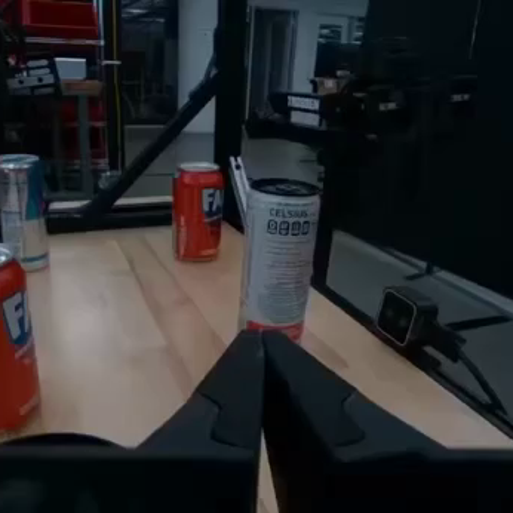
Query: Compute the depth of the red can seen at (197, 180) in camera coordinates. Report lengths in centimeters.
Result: 59.7
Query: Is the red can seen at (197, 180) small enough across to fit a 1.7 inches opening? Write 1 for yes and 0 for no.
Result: 0
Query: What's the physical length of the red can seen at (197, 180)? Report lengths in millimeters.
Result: 126
